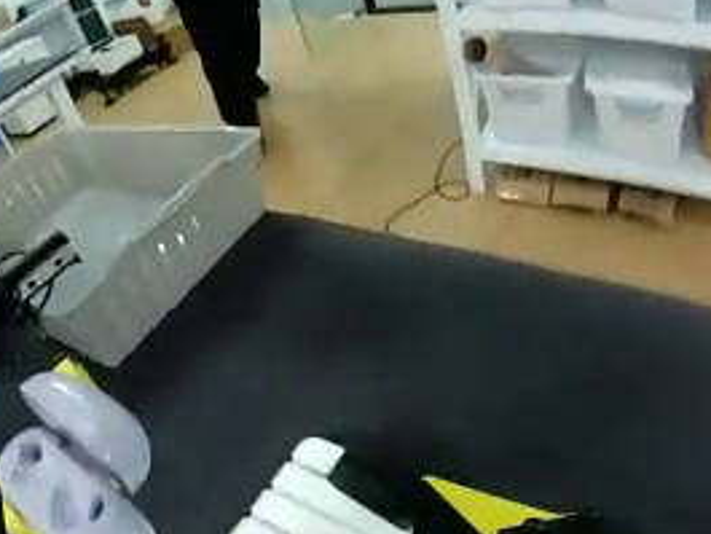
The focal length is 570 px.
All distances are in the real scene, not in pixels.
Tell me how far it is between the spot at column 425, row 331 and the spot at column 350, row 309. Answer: 5.9 centimetres
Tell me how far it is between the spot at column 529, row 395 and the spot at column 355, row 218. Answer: 151.6 centimetres
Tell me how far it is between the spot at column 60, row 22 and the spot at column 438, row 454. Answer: 407.9 centimetres
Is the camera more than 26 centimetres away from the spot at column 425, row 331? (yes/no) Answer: yes
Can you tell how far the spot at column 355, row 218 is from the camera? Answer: 181.3 centimetres
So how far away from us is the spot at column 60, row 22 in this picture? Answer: 331.9 centimetres
